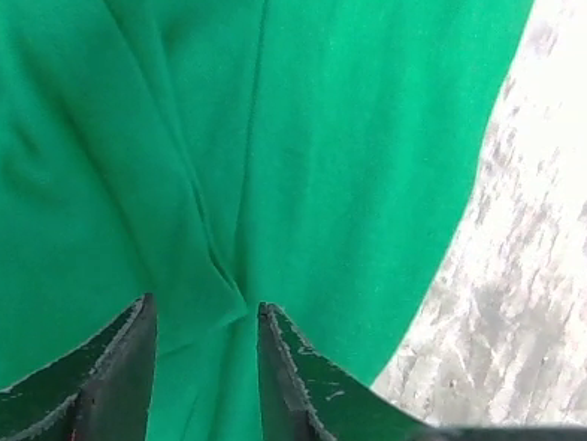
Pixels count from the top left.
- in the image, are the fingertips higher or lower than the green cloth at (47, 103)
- lower
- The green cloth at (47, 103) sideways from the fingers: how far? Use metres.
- left by 0.043 meters
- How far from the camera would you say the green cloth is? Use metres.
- about 0.154 meters
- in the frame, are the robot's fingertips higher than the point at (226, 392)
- yes
